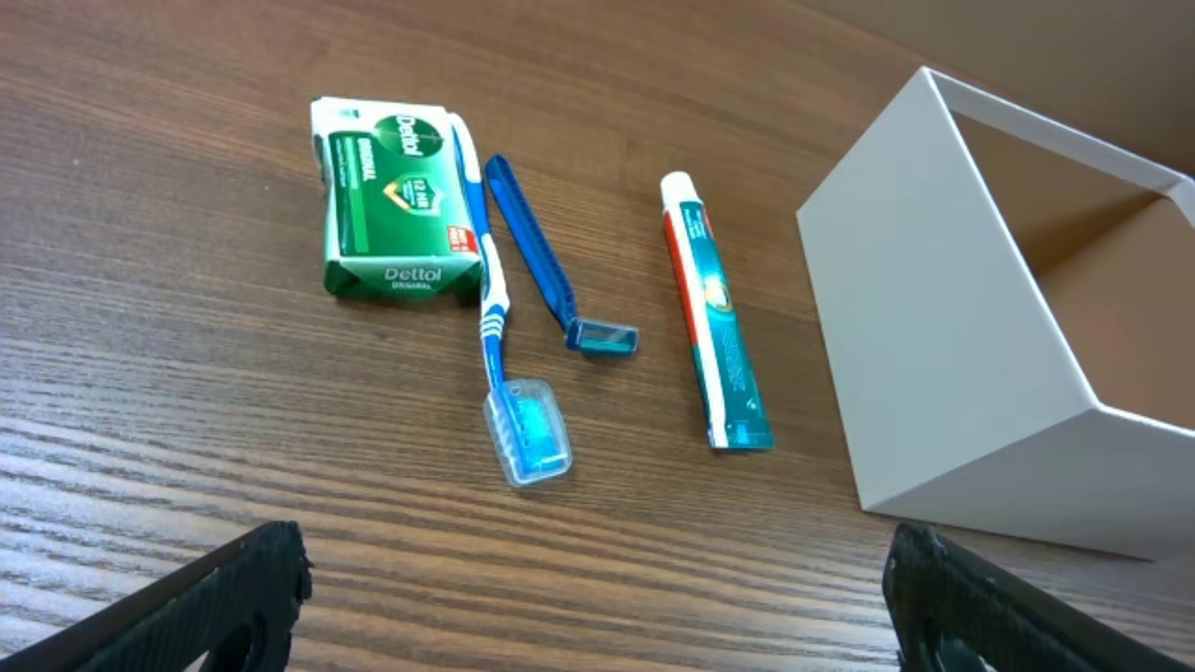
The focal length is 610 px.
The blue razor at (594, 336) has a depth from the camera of 24.5 centimetres.
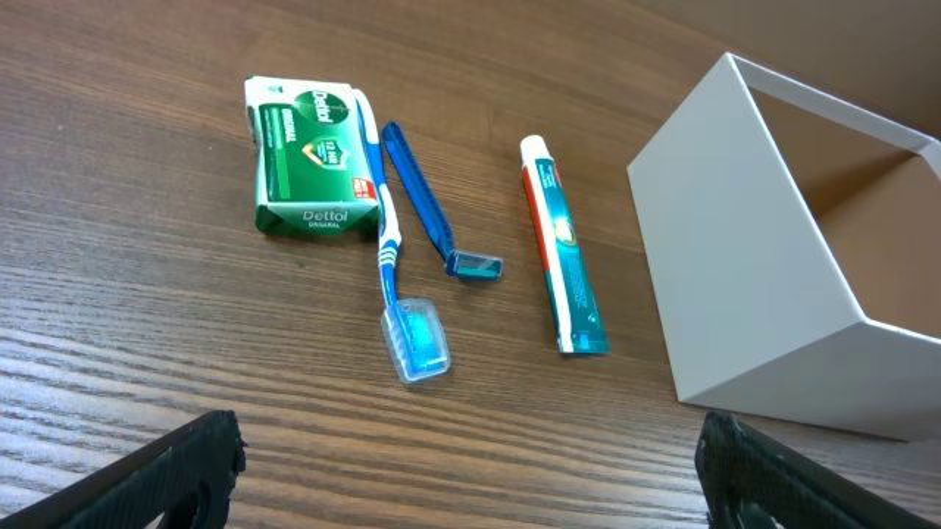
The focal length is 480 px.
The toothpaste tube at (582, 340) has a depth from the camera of 24.8 centimetres.
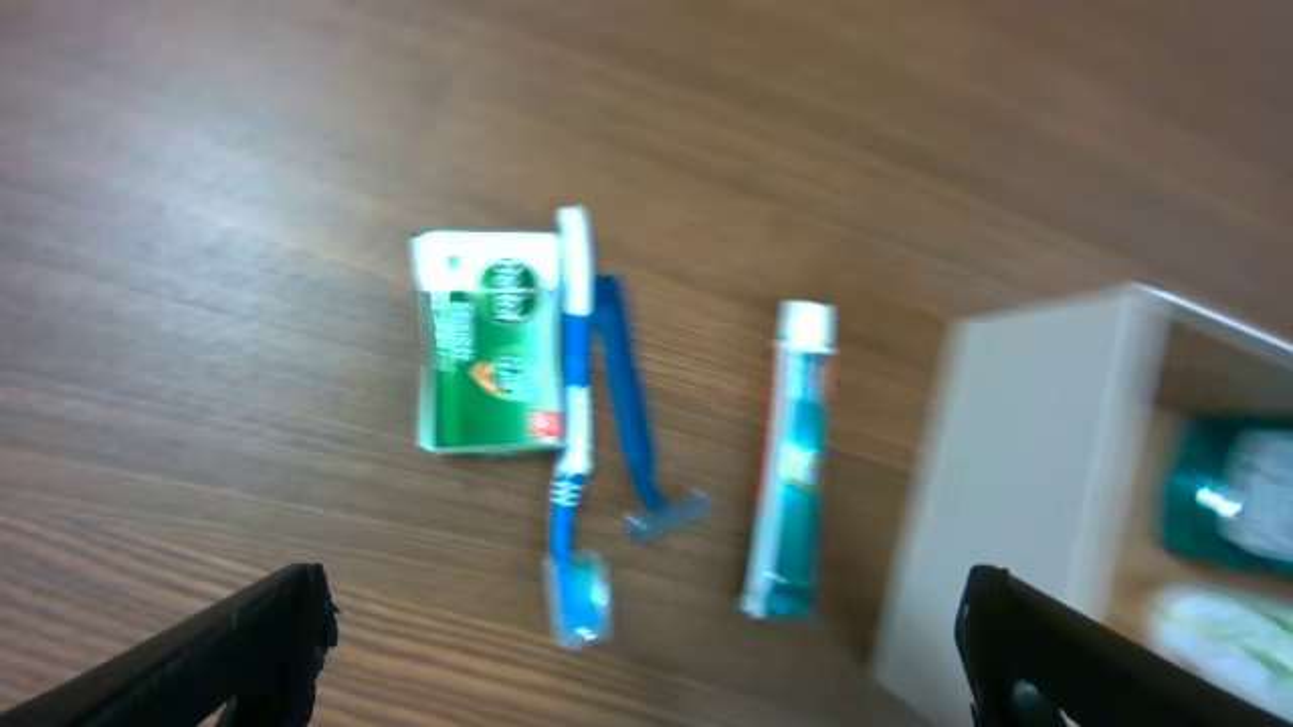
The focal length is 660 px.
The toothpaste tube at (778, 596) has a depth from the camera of 29.5 centimetres.
